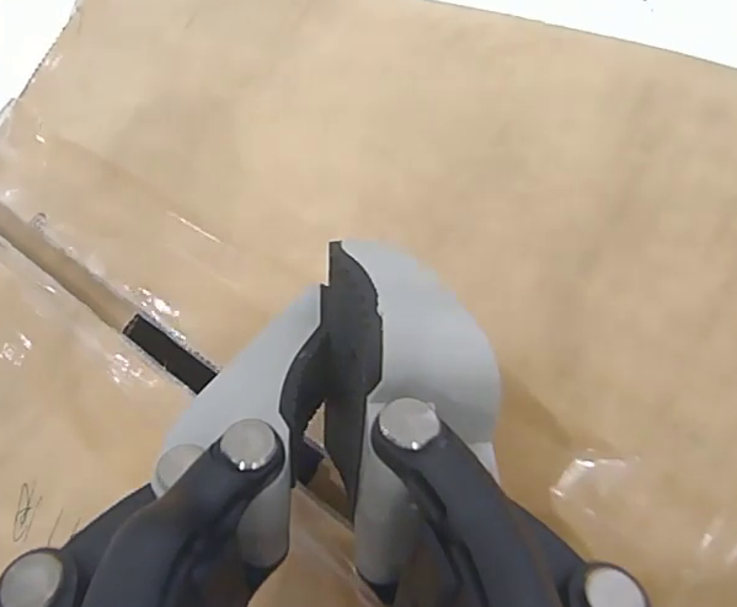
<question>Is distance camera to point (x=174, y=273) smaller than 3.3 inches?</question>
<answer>no</answer>
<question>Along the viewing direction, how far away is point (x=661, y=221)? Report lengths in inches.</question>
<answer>4.8 inches</answer>
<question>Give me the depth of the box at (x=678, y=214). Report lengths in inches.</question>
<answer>4.8 inches</answer>
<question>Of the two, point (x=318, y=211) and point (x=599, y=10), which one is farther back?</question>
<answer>point (x=599, y=10)</answer>
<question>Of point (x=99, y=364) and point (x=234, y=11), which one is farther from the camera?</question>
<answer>point (x=234, y=11)</answer>
